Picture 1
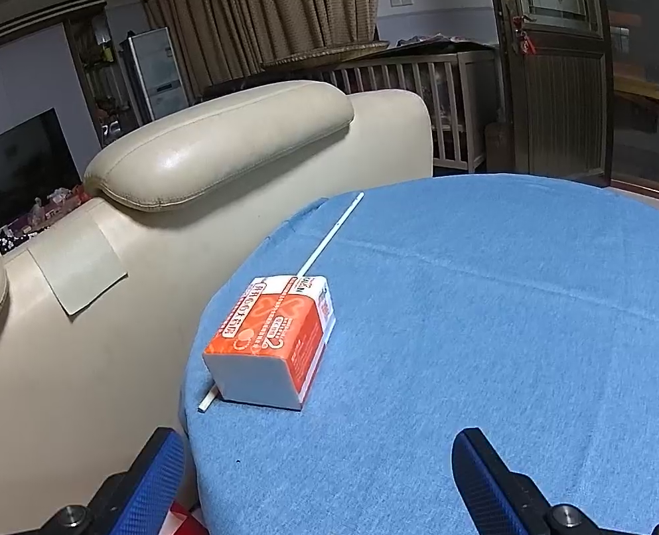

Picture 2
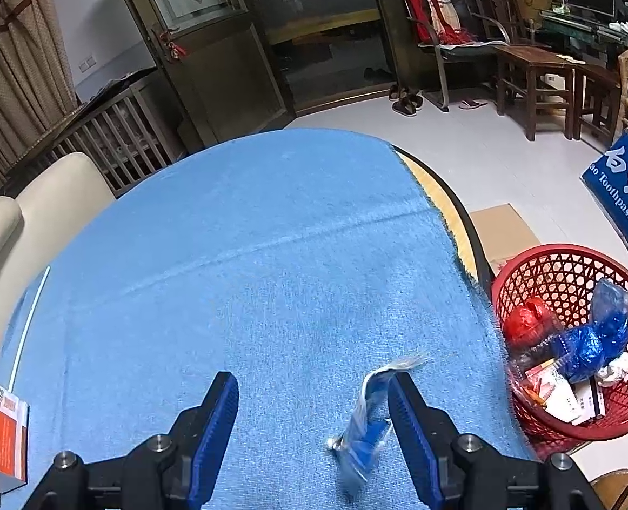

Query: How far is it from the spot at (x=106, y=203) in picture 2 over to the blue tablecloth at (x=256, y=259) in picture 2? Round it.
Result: 0.9 m
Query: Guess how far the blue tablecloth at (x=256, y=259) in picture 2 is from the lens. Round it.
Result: Looks like 0.4 m.
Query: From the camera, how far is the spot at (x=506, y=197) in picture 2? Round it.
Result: 1.3 m.
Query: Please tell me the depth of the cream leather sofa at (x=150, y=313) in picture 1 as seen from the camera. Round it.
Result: 0.6 m.
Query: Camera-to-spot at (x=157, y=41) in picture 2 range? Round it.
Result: The spot at (x=157, y=41) in picture 2 sits about 1.5 m away.
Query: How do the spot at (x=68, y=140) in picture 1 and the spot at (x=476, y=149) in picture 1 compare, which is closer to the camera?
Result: The spot at (x=476, y=149) in picture 1 is closest.
